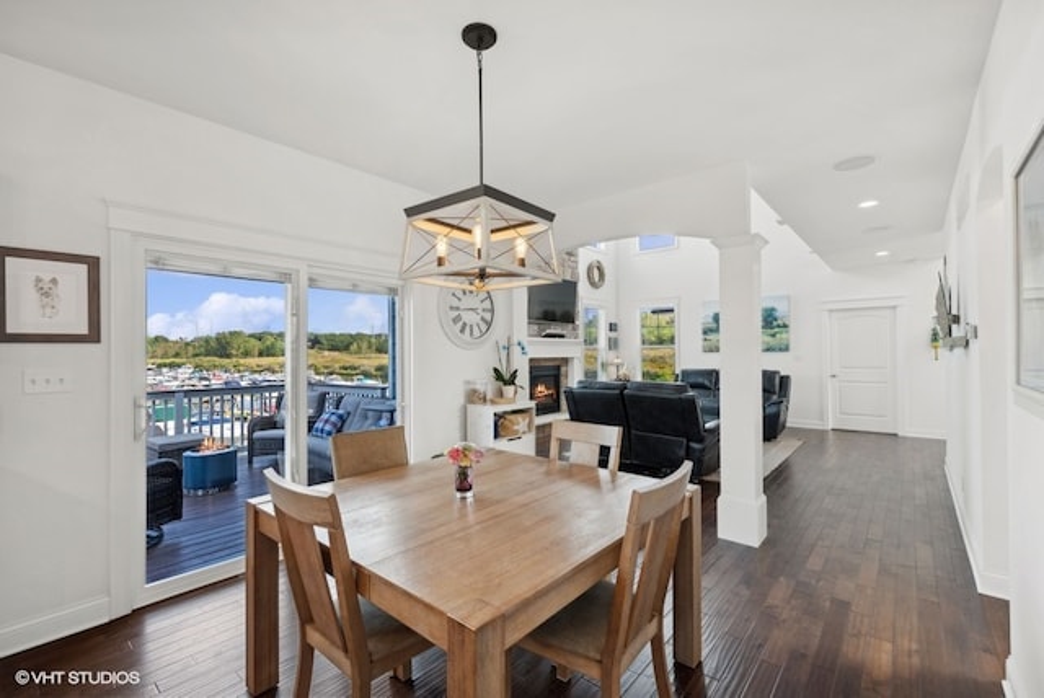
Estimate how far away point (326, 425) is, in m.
3.488
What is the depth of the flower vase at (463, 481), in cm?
196.3
